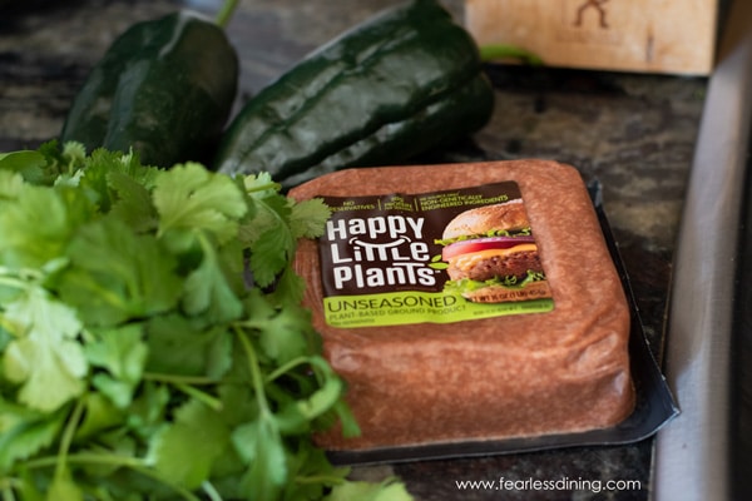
- Less than 100cm between the lens and the ground meat product seen at (488, 351)? True or false?
- True
- Say the depth of the green pepper seen at (158, 92).
- 77.0cm
- Looking at this photo, what's the depth of the product label seen at (431, 257)?
- 65.0cm
- is pixel (663, 145) closer than 40cm to the camera
True or false?
- False
- How far does the camera sit from pixel (130, 318)?
- 56.4cm
- What distance is pixel (60, 385) from the camera at?
- 54.0cm
- For this image, determine the depth of pixel (489, 420).
- 61.7cm
